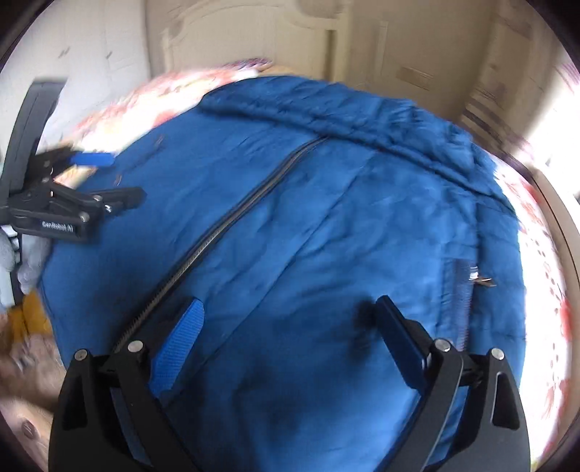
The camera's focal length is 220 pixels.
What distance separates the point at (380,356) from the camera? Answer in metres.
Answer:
About 0.094 m.
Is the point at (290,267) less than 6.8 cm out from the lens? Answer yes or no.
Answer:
No.
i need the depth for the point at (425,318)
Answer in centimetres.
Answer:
Approximately 10.1 cm.
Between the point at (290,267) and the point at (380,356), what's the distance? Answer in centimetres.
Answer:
roughly 6.9 cm
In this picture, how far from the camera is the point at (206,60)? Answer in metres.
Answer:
The depth is 1.142 m.
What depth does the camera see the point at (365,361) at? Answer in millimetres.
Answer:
Its depth is about 93 mm.
